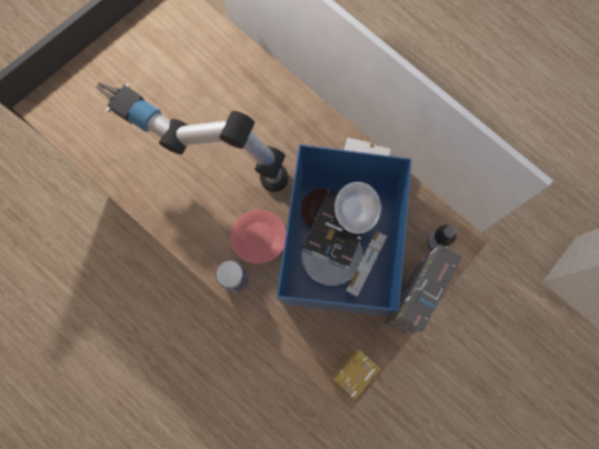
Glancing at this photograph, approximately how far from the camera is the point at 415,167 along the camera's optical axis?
6.248 ft

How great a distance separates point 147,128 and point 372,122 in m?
0.857

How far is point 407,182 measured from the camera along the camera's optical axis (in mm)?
1318

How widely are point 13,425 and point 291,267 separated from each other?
4.830ft

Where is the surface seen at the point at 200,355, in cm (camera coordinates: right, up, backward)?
(-40.8, -54.9, -222.8)

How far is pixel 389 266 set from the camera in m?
1.470

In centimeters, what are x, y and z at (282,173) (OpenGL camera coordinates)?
(-4.5, 14.9, -151.3)

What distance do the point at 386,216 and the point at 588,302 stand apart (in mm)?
1176

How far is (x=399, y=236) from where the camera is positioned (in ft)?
4.421

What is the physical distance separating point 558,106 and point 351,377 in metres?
1.942

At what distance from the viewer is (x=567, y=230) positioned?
2.286 metres

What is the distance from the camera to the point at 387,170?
1.418m

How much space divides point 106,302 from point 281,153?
4.246 ft

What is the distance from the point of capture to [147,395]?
2201mm

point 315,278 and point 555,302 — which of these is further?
point 555,302

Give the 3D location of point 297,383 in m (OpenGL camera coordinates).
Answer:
(-0.004, -0.674, -2.184)

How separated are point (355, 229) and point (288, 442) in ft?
3.916

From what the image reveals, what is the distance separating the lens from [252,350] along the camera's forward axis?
222.3 cm

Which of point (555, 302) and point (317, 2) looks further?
point (555, 302)

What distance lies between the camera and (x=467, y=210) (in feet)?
6.080
